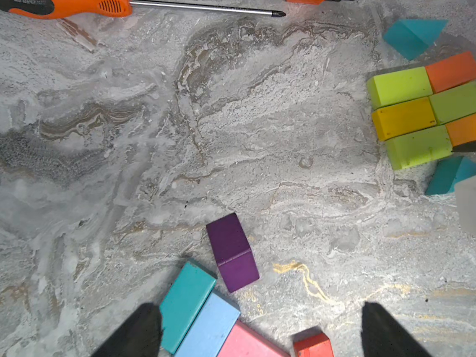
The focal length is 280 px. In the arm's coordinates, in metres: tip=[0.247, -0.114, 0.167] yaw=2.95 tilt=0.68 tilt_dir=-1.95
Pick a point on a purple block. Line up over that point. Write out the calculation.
Purple block: at (224, 231)
Where the gripper would land: (237, 262)
Error right in the image ≈ -0.009 m
Error up in the image ≈ 0.023 m
Image right, in the arm's axes = (cos(yaw), sin(yaw)) = (cos(2.95), sin(2.95)) = (-0.982, 0.190)
Image up, in the arm's axes = (-sin(yaw), cos(yaw)) = (-0.190, -0.982)
Move = error right × image right + error up × image up = -0.009 × (-0.982, 0.190) + 0.023 × (-0.190, -0.982) = (0.004, -0.024) m
Target = tip + move = (0.247, -0.114) + (0.004, -0.024) = (0.251, -0.138) m
Distance to move = √(0.004² + (-0.024)²) = 0.024 m
Already lined up (within 0.02 m)? 0.024 ≥ 0.02, so no
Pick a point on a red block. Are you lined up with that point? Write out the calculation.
Red block: at (314, 350)
Where the gripper would land: (237, 262)
Error right in the image ≈ 0.067 m
Error up in the image ≈ -0.068 m
Image right, in the arm's axes = (cos(yaw), sin(yaw)) = (cos(2.95), sin(2.95)) = (-0.982, 0.190)
Image up, in the arm's axes = (-sin(yaw), cos(yaw)) = (-0.190, -0.982)
Move = error right × image right + error up × image up = 0.067 × (-0.982, 0.190) + (-0.068) × (-0.190, -0.982) = (-0.053, 0.080) m
Target = tip + move = (0.247, -0.114) + (-0.053, 0.080) = (0.194, -0.034) m
Distance to move = √((-0.053)² + 0.080²) = 0.096 m
Lined up (within 0.02 m)? 0.096 ≥ 0.02, so no
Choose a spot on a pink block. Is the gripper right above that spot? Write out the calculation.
Pink block: at (250, 355)
Where the gripper would land: (237, 262)
Error right in the image ≈ 0.013 m
Error up in the image ≈ -0.070 m
Image right, in the arm's axes = (cos(yaw), sin(yaw)) = (cos(2.95), sin(2.95)) = (-0.982, 0.190)
Image up, in the arm's axes = (-sin(yaw), cos(yaw)) = (-0.190, -0.982)
Move = error right × image right + error up × image up = 0.013 × (-0.982, 0.190) + (-0.070) × (-0.190, -0.982) = (0.001, 0.071) m
Target = tip + move = (0.247, -0.114) + (0.001, 0.071) = (0.248, -0.043) m
Distance to move = √(0.001² + 0.071²) = 0.071 m
Lined up (within 0.02 m)? 0.071 ≥ 0.02, so no
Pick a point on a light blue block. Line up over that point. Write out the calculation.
Light blue block: at (214, 324)
Where the gripper would land: (237, 262)
Error right in the image ≈ -0.017 m
Error up in the image ≈ -0.046 m
Image right, in the arm's axes = (cos(yaw), sin(yaw)) = (cos(2.95), sin(2.95)) = (-0.982, 0.190)
Image up, in the arm's axes = (-sin(yaw), cos(yaw)) = (-0.190, -0.982)
Move = error right × image right + error up × image up = -0.017 × (-0.982, 0.190) + (-0.046) × (-0.190, -0.982) = (0.025, 0.042) m
Target = tip + move = (0.247, -0.114) + (0.025, 0.042) = (0.272, -0.072) m
Distance to move = √(0.025² + 0.042²) = 0.049 m
Already lined up (within 0.02 m)? 0.049 ≥ 0.02, so no
